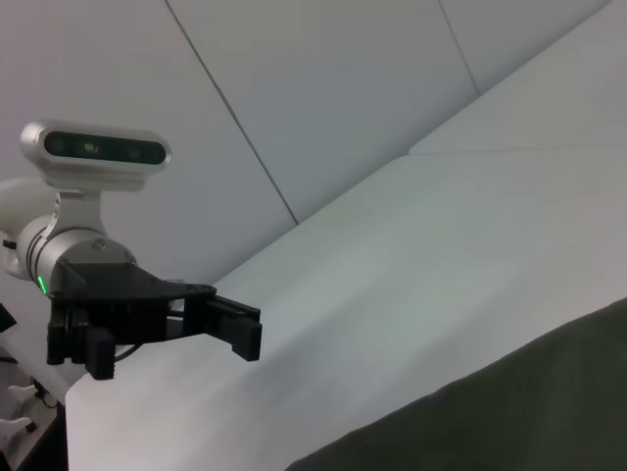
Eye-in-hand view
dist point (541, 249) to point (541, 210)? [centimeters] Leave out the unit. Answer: 7.1
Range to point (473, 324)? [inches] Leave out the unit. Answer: 17.1
